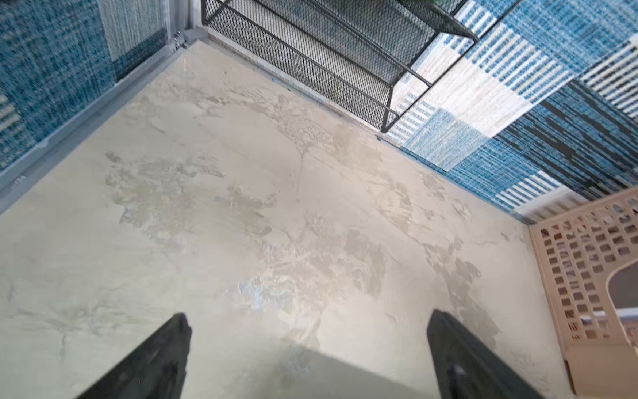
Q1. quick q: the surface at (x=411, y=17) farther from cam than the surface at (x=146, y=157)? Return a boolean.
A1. True

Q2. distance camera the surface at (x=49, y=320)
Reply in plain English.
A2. 21.2 centimeters or so.

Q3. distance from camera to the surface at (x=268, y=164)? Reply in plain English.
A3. The surface at (x=268, y=164) sits about 37.0 centimeters away.

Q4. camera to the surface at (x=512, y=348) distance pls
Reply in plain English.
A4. The surface at (x=512, y=348) sits about 40.9 centimeters away.

